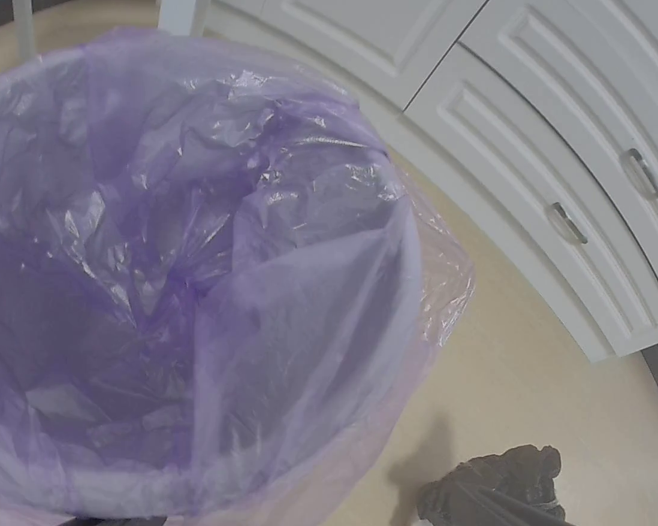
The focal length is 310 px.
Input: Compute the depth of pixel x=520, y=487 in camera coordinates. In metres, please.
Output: I'd say 0.218 metres.
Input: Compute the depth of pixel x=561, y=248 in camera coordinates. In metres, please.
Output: I'd say 0.600 metres.
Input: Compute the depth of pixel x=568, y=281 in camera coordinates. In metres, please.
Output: I'd say 0.622 metres.
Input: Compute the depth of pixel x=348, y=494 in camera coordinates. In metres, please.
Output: I'd say 0.274 metres.
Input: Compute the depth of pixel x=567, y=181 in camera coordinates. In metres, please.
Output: I'd say 0.526 metres.
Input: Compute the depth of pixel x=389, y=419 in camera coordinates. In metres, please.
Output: I'd say 0.339 metres.
